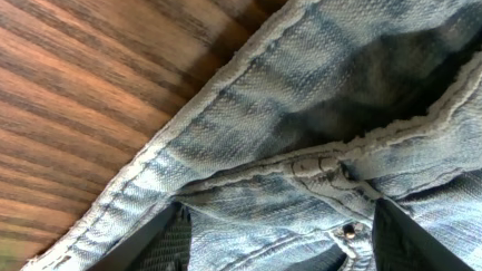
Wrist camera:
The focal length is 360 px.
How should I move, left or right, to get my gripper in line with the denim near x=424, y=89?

I'd say right.

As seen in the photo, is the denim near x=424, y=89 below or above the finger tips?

In the photo, the denim near x=424, y=89 is above the finger tips.

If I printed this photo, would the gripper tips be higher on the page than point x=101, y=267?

Yes.

